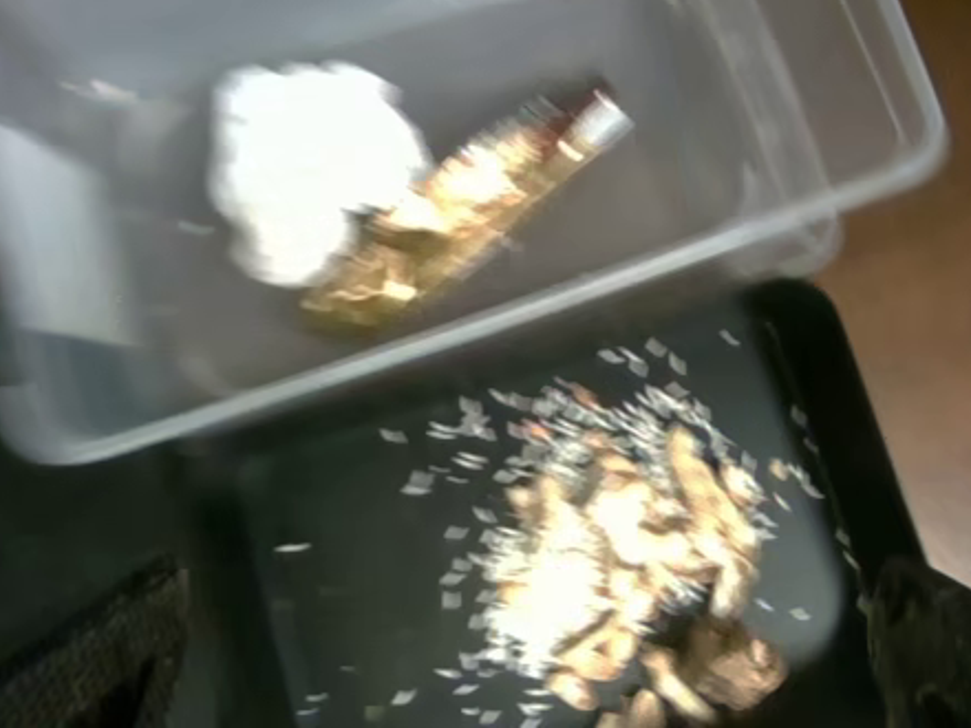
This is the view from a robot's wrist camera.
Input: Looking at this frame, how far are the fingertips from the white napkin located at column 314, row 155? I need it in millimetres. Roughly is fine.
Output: 232 mm.
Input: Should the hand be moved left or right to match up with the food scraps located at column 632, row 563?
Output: Right.
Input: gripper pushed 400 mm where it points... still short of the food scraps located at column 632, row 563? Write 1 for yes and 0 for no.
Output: 0
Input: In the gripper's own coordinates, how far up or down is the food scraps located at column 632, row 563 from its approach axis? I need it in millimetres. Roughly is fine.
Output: 146 mm down.
